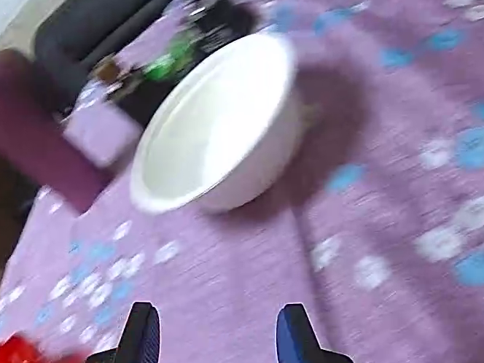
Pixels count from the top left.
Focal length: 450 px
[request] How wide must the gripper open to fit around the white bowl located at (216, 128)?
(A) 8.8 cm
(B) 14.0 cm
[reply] B
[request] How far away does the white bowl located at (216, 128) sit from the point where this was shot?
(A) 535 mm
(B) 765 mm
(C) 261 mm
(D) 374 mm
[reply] D
